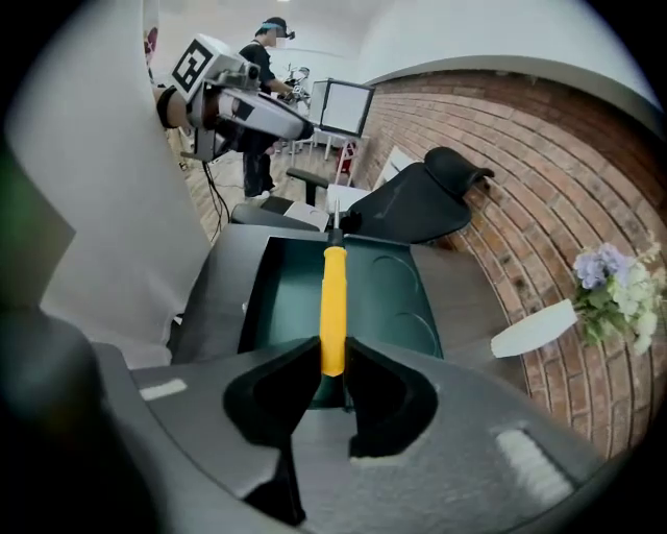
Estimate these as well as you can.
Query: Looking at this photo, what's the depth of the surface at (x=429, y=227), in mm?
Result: 432 mm
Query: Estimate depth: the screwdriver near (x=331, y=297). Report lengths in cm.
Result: 11.7 cm
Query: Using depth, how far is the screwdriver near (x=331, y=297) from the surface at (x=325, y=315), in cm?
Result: 1.4 cm
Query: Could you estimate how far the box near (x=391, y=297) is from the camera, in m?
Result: 0.212 m
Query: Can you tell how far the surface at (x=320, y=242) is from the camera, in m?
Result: 0.266 m
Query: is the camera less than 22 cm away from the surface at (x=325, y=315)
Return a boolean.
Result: true
